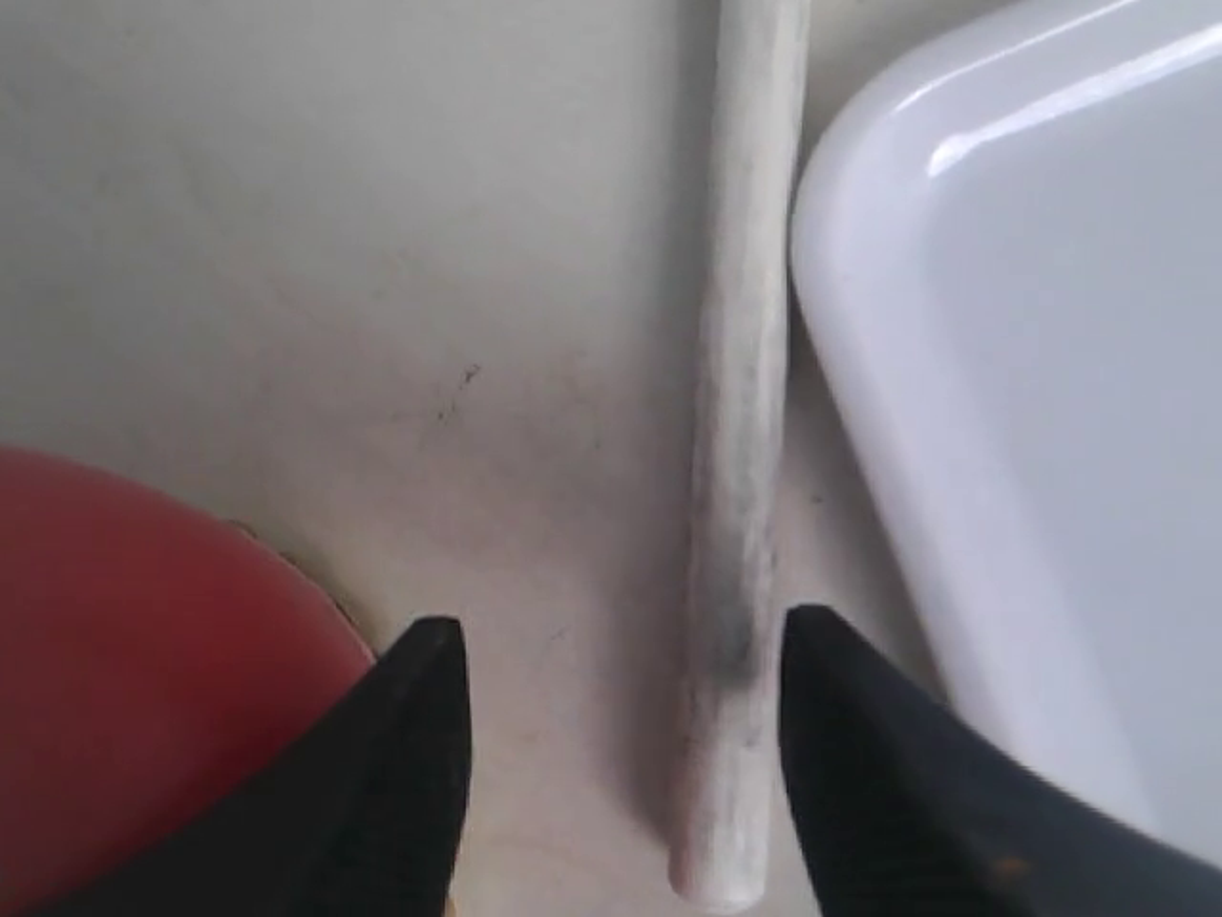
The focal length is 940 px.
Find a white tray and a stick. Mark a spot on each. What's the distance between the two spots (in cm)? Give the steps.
White tray: at (1007, 224), depth ≈ 14.2 cm
Stick: at (718, 845), depth ≈ 13.5 cm
Offset in the image plane ≈ 10.0 cm
Depth offset = 14.2 − 13.5 = 0.7 cm
Straight-line distance = √(offset in the image plane² + depth offset²) = √(10.0² + 0.7²) = 10.0 cm
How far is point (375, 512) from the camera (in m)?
0.167
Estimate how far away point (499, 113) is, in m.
0.170
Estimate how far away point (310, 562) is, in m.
0.169
